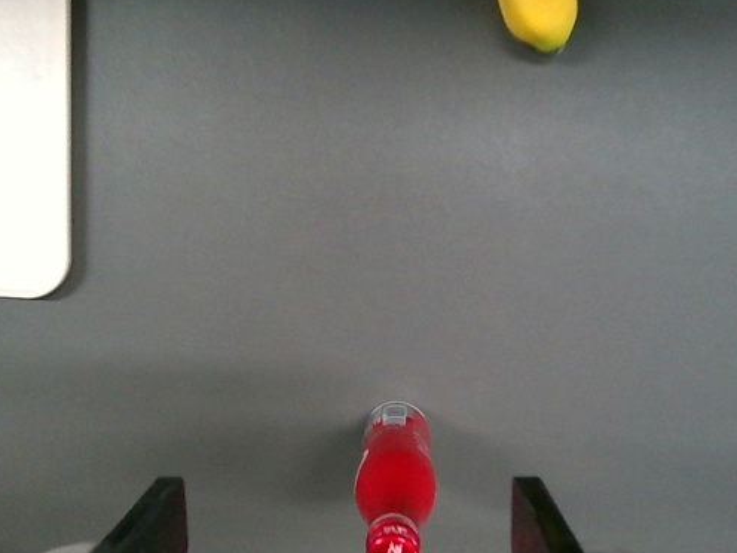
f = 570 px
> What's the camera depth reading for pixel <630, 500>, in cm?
46.6cm
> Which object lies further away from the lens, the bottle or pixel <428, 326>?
Pixel <428, 326>
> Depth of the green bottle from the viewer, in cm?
There isn't a green bottle in this view.
